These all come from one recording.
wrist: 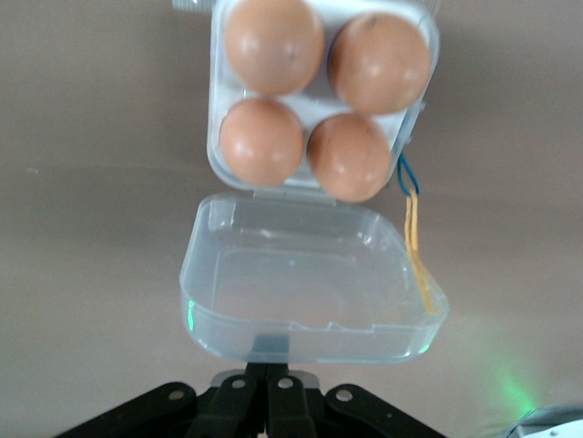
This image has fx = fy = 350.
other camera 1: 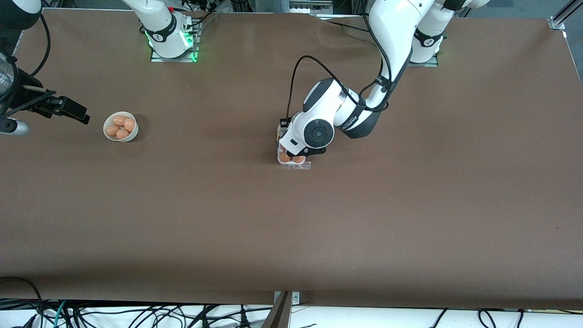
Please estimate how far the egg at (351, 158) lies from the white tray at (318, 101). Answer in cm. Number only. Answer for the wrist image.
3.4
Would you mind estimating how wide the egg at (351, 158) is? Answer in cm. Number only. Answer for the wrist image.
4.2
